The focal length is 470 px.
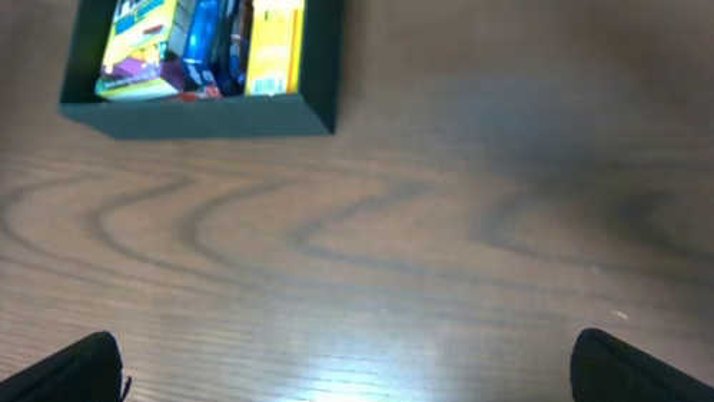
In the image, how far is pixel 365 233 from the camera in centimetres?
35.1

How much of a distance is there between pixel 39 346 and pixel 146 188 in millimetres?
165

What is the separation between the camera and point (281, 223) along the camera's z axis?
366 millimetres

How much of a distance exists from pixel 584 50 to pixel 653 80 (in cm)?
5.1

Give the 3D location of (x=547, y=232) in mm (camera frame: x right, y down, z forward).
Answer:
(131, 22, 326)

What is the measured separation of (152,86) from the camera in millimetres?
347

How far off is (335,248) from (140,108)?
17.7 cm

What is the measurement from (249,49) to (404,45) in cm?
12.3

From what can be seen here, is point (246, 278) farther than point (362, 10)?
No

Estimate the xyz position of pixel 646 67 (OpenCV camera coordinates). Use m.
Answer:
(0.205, -0.095, 0.335)

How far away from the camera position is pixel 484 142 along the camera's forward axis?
1.139 feet

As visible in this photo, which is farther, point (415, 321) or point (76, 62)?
point (76, 62)

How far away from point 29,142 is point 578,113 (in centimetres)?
48.8

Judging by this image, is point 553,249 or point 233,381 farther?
point 233,381

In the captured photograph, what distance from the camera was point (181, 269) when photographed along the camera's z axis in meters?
0.376

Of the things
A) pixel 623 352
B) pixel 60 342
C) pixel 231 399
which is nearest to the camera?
pixel 623 352

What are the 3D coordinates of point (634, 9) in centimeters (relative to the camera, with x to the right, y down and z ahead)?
(20.3, -14.1, 34.5)

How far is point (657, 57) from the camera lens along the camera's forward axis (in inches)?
13.18

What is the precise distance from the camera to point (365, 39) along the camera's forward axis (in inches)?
15.12

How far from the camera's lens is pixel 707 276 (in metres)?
0.301

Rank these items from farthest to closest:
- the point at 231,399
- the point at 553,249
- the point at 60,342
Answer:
the point at 60,342 > the point at 231,399 > the point at 553,249

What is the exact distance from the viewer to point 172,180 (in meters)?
0.394

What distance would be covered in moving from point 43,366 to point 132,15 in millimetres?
364
